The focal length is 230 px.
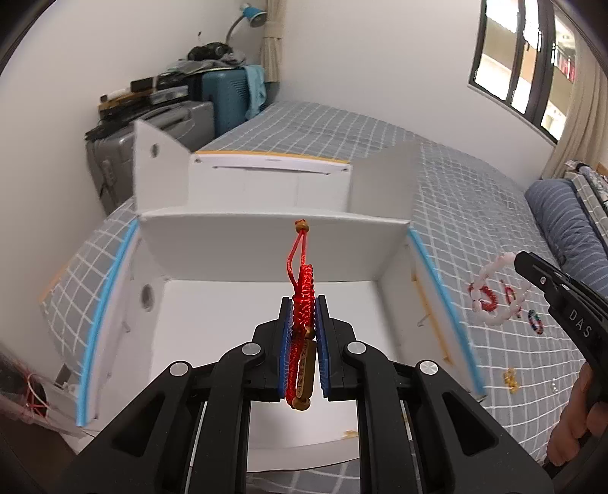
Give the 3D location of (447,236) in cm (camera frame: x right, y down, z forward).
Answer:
(36.2, -3.3, 50.3)

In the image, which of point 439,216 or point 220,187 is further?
point 439,216

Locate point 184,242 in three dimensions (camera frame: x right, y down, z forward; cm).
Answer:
(-14.1, -0.8, 25.7)

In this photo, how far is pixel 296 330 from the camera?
113 millimetres

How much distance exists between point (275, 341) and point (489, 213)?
3.107 feet

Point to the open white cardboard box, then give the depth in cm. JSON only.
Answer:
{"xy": [213, 315], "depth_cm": 28.2}

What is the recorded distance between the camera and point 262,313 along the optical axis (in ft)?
0.974

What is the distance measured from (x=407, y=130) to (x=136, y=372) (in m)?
1.355

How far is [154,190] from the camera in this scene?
0.260 meters

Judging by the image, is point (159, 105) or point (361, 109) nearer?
point (159, 105)

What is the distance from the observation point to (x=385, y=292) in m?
0.336

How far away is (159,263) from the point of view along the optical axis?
274 mm

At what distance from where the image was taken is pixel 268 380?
0.068 meters

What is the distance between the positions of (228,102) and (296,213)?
0.808 meters

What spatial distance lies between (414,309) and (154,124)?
0.772 meters

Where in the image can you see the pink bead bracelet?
(491,295)

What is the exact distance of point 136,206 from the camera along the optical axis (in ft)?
0.701

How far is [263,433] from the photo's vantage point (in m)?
0.192

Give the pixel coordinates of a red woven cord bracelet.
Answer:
(303, 292)
